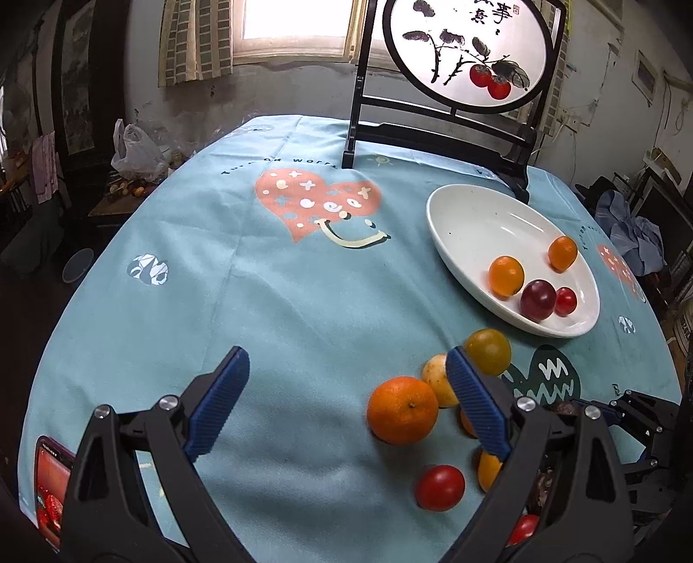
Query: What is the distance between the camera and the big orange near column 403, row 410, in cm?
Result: 13.3 cm
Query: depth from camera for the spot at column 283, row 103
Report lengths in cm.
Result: 90.0 cm
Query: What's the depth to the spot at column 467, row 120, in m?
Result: 0.384 m
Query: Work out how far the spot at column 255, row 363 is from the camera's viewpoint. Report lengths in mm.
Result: 170 mm
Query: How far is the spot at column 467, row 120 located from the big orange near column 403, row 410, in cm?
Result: 47.0 cm
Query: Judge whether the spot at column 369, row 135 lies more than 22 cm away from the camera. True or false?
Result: true
